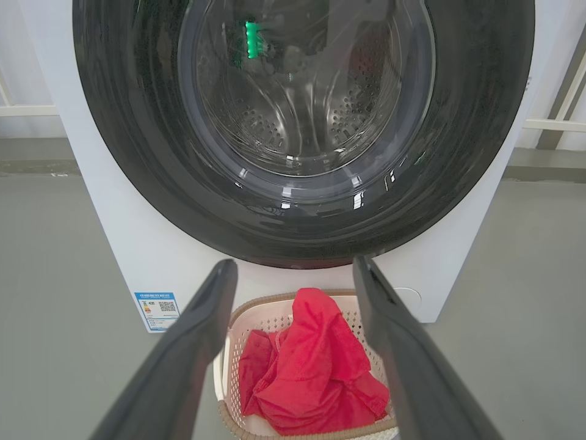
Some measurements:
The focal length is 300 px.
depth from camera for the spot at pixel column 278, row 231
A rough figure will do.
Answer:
Approximately 0.42 meters
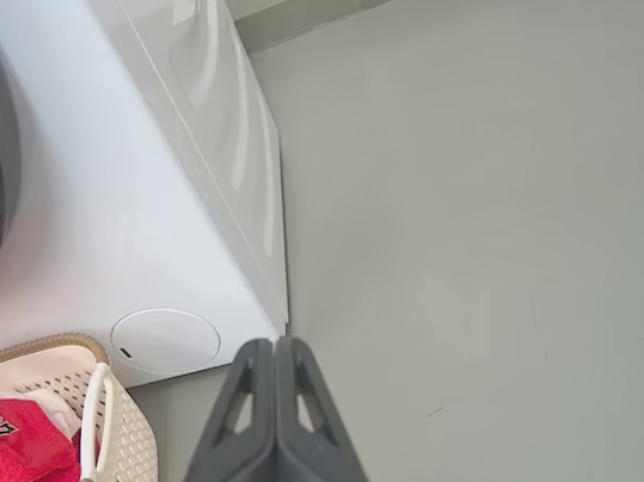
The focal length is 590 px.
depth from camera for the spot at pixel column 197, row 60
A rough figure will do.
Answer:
Approximately 0.53 meters
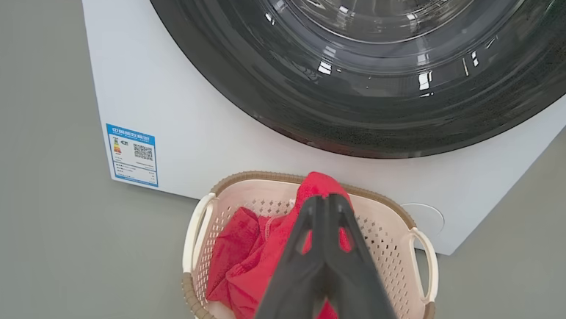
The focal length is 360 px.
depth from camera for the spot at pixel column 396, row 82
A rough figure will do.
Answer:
Approximately 0.39 meters
